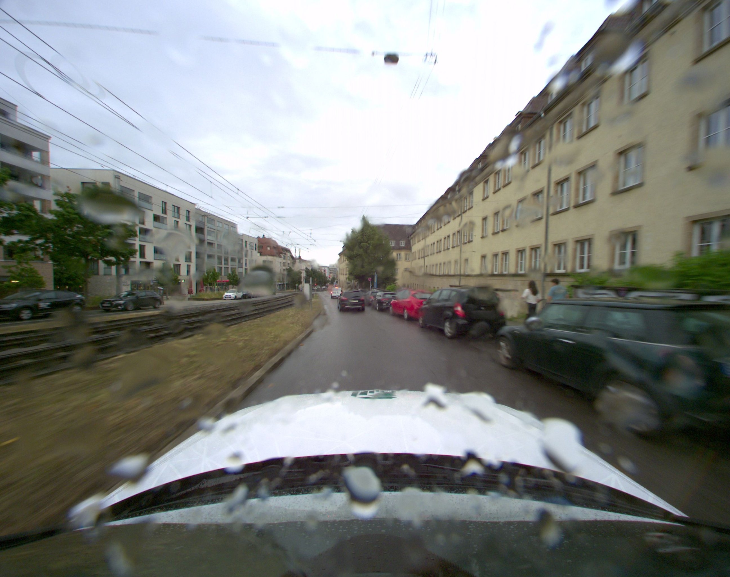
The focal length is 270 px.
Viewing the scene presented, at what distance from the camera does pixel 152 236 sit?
48934 millimetres

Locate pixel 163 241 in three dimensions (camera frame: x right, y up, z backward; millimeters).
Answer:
(-39326, 8551, -52063)

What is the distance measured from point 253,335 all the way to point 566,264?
17596mm

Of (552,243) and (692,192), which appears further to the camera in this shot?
(552,243)

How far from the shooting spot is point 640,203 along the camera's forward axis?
1202 centimetres

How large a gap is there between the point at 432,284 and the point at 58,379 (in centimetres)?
4828

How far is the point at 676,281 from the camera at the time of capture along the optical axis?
24.7 ft

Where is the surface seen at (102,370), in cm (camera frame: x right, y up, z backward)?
(-426, -131, -435)

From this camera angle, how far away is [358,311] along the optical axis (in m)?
18.9

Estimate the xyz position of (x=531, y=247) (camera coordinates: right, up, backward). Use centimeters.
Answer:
(1178, 285, -1995)

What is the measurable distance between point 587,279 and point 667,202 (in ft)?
12.7

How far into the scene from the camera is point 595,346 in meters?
3.36

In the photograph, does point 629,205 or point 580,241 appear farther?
point 580,241

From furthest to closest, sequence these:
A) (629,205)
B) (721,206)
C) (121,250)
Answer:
(121,250) > (629,205) > (721,206)

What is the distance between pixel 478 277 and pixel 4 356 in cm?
3042

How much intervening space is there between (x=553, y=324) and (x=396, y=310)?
1102 centimetres

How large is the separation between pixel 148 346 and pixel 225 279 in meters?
76.5

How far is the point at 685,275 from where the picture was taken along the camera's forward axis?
7275 mm

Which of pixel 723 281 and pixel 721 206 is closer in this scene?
pixel 723 281

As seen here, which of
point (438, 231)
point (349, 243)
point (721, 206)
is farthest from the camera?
point (349, 243)

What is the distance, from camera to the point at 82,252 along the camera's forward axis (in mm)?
19232

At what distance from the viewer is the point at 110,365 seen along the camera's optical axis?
4.61m

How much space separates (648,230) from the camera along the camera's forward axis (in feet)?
38.4
